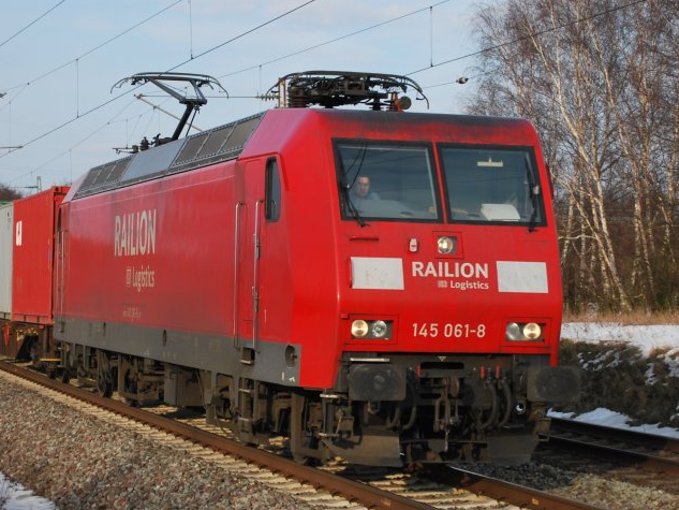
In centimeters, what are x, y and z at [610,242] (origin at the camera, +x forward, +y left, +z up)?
(3202, -753, 36)

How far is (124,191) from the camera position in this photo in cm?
1560

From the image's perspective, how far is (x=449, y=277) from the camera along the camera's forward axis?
973cm

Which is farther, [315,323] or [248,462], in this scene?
[248,462]

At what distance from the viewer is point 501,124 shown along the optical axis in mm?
10562

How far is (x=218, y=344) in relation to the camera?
463 inches

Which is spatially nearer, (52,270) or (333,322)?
(333,322)

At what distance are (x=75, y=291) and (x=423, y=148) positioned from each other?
949 cm

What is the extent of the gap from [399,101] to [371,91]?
561mm

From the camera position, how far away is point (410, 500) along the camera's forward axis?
909 centimetres

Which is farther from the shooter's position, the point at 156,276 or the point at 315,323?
the point at 156,276

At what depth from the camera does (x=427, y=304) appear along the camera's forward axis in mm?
9598

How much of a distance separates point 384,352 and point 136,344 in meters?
5.97

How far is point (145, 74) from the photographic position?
60.1 ft

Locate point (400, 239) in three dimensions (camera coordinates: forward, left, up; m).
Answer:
(9.71, -0.52, 0.13)

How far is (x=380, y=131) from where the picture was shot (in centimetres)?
1016

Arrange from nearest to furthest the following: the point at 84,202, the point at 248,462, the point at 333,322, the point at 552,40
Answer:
the point at 333,322, the point at 248,462, the point at 84,202, the point at 552,40

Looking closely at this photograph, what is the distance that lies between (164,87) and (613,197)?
1753 centimetres

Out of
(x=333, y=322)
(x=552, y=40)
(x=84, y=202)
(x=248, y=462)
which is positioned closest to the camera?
(x=333, y=322)

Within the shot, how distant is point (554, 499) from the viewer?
9.21 meters

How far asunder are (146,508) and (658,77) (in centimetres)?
2316

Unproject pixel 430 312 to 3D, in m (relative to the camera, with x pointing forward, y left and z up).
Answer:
(9.61, -0.76, -0.48)

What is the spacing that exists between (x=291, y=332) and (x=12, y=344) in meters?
16.2
